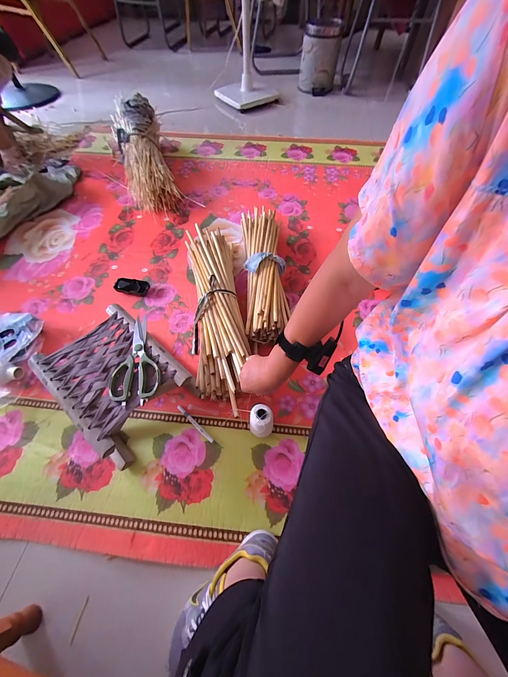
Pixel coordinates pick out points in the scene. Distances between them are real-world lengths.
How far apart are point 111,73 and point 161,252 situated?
185.5 cm

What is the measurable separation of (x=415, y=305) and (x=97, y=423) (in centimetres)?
55.2

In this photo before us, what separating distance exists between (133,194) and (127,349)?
0.85m

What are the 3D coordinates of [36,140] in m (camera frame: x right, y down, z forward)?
(-1.139, -1.036, 1.360)

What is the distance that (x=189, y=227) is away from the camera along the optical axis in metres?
1.02

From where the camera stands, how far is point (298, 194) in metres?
1.16

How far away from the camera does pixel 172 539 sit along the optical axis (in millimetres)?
529

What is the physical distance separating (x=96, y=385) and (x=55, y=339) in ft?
1.18

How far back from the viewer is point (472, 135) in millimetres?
139

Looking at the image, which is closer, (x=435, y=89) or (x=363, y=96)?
(x=435, y=89)

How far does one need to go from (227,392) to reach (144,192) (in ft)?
2.98

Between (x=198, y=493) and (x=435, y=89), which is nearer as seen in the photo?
(x=435, y=89)

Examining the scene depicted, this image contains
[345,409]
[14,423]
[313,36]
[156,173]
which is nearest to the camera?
[345,409]

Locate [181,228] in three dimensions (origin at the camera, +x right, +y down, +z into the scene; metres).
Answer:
(-0.290, -0.440, 1.037)

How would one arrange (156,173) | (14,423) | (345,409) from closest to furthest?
(345,409) < (14,423) < (156,173)

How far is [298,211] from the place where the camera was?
1.10 metres

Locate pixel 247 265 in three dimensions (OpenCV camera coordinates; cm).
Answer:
(-1.9, -22.6, 80.4)

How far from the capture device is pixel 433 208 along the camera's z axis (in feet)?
0.56

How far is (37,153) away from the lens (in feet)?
4.29

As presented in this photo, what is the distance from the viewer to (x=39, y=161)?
1.32m

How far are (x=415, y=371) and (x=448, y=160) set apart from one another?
0.15m

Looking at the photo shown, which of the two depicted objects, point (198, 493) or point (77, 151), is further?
point (77, 151)

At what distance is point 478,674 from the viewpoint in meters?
0.37
